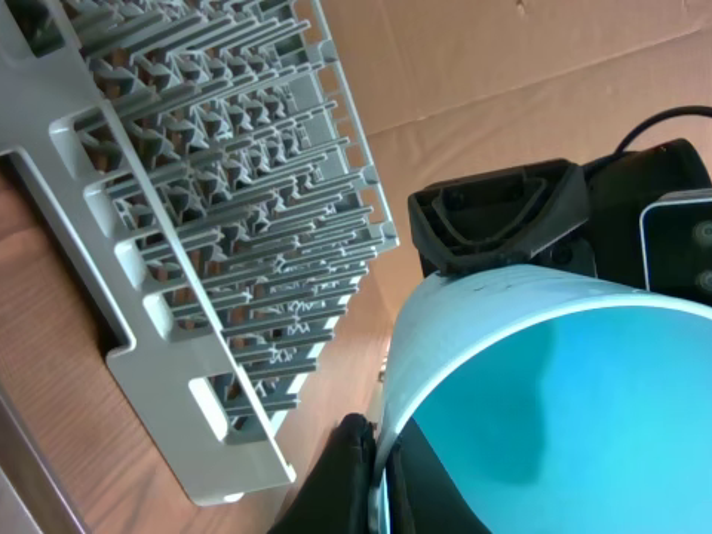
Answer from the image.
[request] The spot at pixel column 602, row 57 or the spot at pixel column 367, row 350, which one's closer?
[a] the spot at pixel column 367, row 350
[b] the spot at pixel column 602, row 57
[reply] b
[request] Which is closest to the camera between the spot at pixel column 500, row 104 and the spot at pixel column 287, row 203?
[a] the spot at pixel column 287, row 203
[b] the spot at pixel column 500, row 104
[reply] a
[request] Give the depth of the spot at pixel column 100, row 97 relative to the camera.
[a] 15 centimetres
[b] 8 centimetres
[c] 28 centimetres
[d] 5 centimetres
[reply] c
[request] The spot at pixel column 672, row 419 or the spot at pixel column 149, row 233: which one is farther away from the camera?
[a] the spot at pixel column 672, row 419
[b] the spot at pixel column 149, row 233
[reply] b
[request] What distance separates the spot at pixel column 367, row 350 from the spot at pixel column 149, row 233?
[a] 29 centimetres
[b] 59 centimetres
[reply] b
